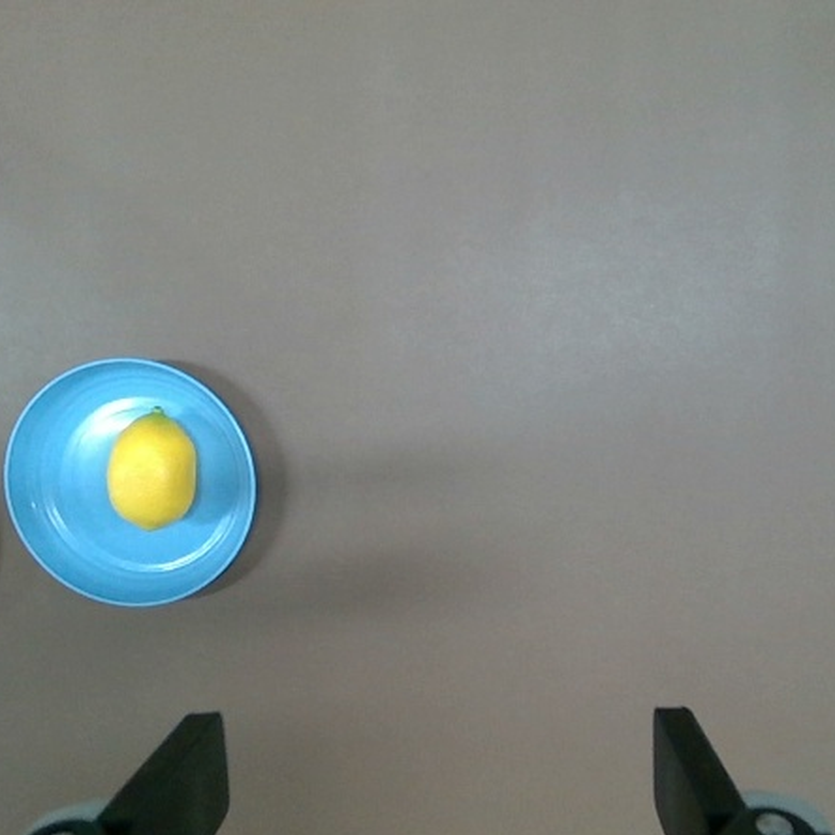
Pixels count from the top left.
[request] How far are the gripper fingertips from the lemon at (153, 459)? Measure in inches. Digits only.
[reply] 17.2
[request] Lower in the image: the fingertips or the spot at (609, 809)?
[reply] the spot at (609, 809)
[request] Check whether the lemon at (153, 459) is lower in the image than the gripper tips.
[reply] no
